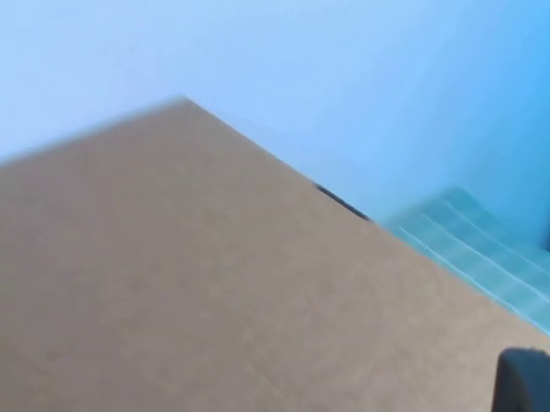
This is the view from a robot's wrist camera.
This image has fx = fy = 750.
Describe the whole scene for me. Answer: A plain brown, flat surface with a corner pointing up fills much of the view. Behind it is a pale blue-white area that turns bluer to the right, with a teal striped item at the right side. A dark, rounded tip pokes in at the lower right corner, and the picture is rather blurry.
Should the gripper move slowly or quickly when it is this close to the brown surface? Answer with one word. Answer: Slowly
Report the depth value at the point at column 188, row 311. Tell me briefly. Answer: That's 0.461 m.
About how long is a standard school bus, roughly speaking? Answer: Around 10 to 12 metres
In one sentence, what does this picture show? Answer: It shows a blurry close view of a flat brown surface against a bluish background, with something teal and striped behind its right edge.
